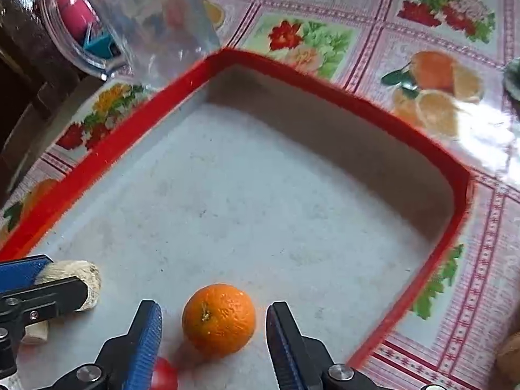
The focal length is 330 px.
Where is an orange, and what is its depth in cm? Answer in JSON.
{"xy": [218, 319], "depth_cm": 14.3}
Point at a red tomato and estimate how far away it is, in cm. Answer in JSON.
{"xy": [164, 377], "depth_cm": 14.6}
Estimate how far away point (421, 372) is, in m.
0.13
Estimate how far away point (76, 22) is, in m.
0.35
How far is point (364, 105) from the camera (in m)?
0.17
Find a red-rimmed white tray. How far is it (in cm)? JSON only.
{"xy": [257, 177], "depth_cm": 20.3}
